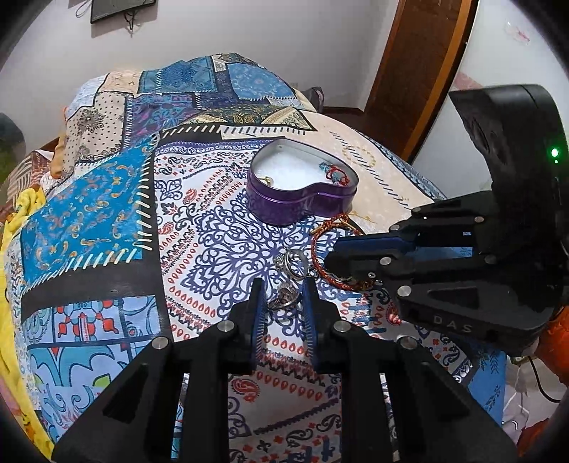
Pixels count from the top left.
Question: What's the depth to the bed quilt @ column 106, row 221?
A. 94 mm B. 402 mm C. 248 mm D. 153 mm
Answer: D

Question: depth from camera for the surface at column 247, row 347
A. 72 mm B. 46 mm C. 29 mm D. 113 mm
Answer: A

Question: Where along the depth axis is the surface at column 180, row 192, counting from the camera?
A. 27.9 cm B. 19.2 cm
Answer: B

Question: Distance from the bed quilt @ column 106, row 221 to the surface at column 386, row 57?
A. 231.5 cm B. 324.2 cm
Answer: A

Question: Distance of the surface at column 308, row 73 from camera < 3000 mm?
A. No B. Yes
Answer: B

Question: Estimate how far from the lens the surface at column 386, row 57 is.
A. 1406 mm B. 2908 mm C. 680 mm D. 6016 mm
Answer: A

